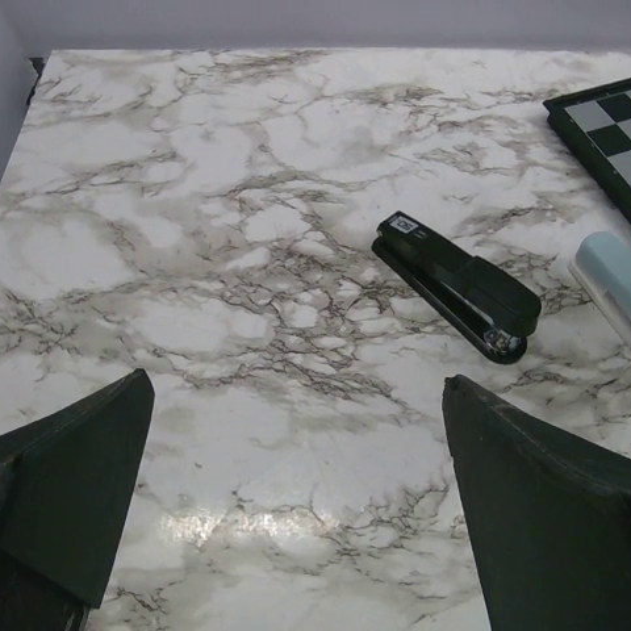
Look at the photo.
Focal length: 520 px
- How far is the fingertip position from the black stapler?
(a) 16.7 cm (b) 25.8 cm (c) 61.5 cm (d) 39.9 cm
- b
